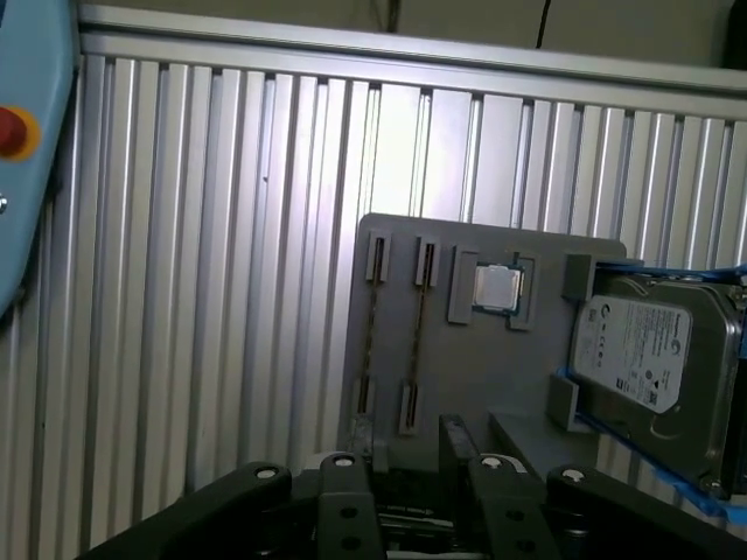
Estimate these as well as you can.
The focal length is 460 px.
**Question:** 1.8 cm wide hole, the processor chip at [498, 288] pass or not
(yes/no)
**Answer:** no

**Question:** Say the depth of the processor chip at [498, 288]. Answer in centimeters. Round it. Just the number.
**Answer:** 34

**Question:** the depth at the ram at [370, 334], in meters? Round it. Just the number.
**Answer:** 0.35

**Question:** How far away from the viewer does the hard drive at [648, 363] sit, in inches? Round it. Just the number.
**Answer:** 10

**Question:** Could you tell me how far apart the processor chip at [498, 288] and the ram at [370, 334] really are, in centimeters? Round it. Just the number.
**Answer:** 10

